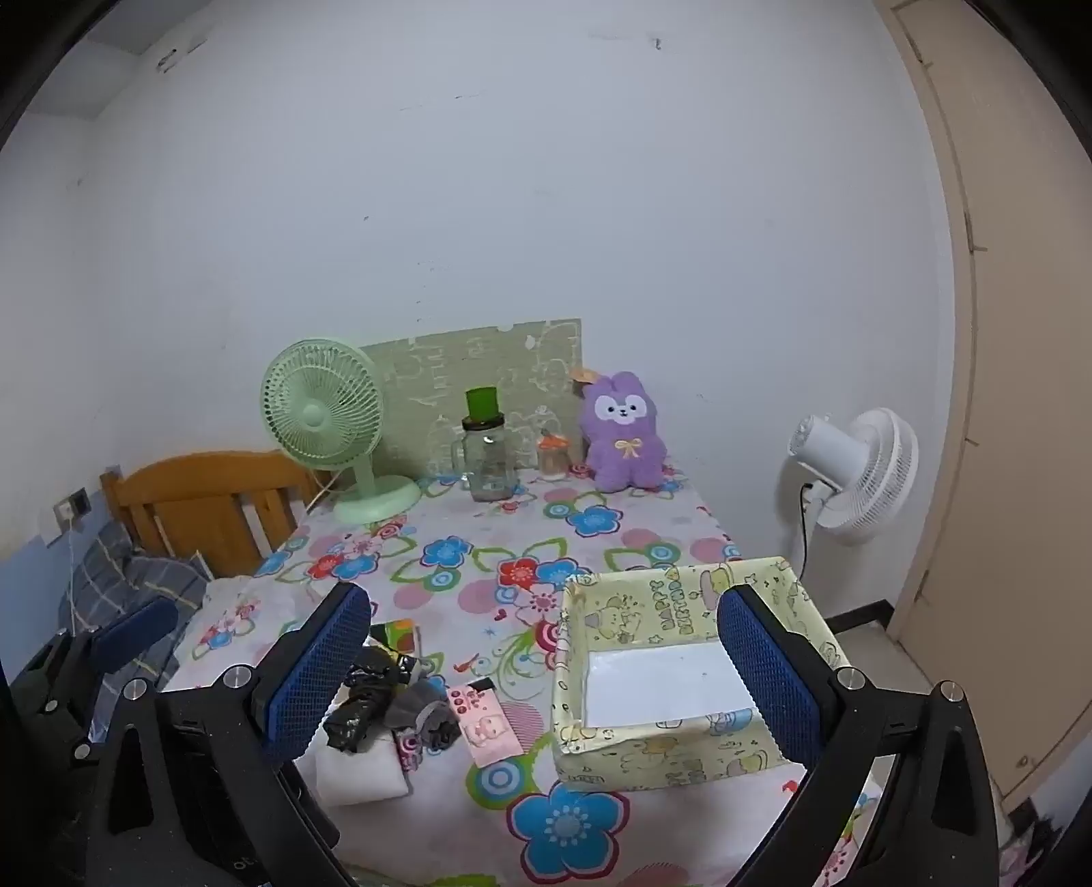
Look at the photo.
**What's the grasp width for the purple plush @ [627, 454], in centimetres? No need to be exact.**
About 12cm.

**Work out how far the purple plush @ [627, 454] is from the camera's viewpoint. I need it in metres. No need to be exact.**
Roughly 0.68m.

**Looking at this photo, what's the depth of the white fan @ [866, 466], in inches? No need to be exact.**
Roughly 24in from the viewpoint.

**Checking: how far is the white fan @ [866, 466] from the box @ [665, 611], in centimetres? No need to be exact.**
I get 59cm.

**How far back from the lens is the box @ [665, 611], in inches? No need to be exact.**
Maybe 13in.

